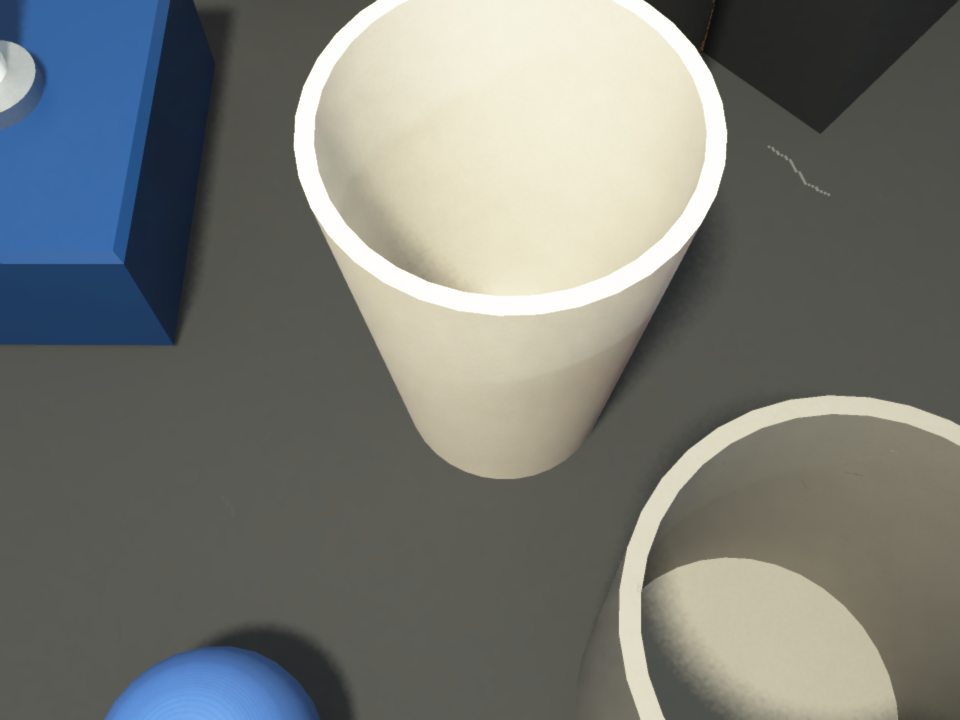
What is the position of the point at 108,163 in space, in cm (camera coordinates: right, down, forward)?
(-8.1, -4.3, 23.4)

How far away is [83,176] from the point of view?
23.2cm

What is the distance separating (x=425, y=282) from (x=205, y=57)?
164 mm

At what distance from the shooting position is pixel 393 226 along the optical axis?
0.703ft

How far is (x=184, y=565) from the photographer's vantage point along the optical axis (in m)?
0.239

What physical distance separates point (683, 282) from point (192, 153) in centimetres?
12.9

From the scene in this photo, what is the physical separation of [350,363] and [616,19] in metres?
0.113

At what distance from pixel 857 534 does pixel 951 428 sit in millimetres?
48

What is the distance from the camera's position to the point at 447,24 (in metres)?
0.185

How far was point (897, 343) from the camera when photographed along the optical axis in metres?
0.260

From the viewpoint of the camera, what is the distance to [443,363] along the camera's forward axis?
0.177m

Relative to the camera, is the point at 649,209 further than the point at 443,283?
No

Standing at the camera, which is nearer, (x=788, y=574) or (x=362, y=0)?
(x=788, y=574)

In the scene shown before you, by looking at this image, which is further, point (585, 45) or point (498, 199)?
point (498, 199)

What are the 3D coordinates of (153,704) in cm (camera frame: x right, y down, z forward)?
(-5.7, 6.0, 18.8)

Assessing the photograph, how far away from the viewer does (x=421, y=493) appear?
24.6 cm

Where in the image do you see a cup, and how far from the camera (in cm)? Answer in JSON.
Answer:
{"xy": [508, 204], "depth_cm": 22.9}

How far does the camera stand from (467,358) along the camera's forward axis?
0.171 metres
